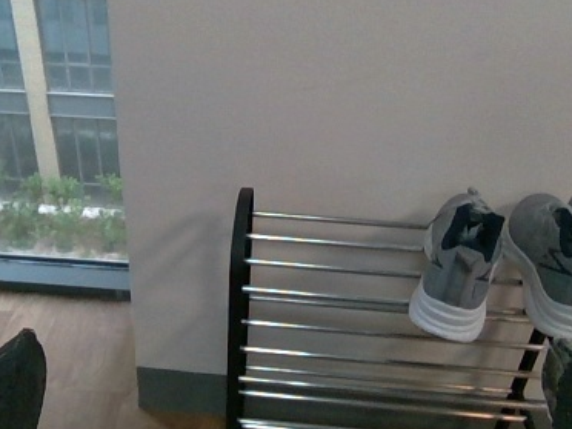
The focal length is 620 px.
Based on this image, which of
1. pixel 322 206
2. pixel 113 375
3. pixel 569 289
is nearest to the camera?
pixel 569 289

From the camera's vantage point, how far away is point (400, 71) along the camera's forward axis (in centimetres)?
74.0

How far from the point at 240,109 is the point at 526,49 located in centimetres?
33.9

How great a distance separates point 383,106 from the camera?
763 mm

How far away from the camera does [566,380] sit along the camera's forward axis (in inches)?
3.82

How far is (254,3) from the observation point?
0.70m

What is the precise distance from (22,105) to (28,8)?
0.685ft

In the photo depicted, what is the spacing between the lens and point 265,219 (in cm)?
86.0

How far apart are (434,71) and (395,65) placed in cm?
4.5

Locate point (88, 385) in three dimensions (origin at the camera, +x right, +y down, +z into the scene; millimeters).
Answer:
(-379, 327, 1143)

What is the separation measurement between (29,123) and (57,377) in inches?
20.92

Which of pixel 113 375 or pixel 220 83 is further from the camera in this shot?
pixel 113 375

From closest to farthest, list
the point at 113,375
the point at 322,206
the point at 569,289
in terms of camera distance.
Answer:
the point at 569,289
the point at 322,206
the point at 113,375

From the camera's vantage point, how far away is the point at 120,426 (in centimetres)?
106.4

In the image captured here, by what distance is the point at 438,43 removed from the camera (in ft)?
2.37

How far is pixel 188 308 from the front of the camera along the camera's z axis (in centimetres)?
96.3

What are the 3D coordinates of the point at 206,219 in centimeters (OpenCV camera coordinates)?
(-11.3, 0.7, 86.4)

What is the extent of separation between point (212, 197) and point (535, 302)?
42.0 centimetres

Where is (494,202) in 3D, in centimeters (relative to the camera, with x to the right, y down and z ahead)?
(26.9, -1.6, 82.3)

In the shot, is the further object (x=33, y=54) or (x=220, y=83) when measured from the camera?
(x=33, y=54)

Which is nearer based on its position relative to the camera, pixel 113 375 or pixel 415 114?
pixel 415 114

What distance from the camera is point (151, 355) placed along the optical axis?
102.5 centimetres

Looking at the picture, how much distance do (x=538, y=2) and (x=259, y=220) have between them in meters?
0.43
